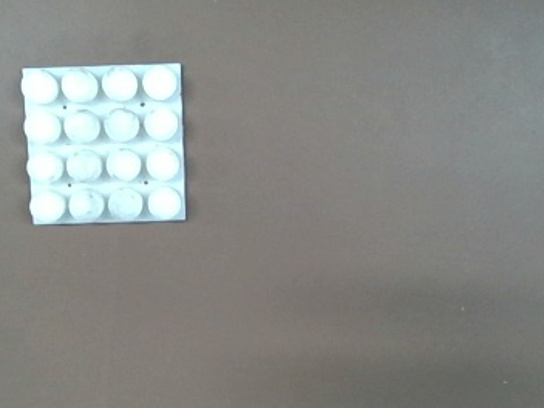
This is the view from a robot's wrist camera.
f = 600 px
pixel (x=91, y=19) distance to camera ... 47.6 cm
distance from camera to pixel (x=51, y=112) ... 47.2 cm
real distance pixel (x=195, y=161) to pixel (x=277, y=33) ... 12.2 cm
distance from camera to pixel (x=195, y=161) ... 49.8 cm
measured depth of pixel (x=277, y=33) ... 49.5 cm
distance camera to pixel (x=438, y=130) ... 51.9 cm
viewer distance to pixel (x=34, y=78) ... 45.7 cm
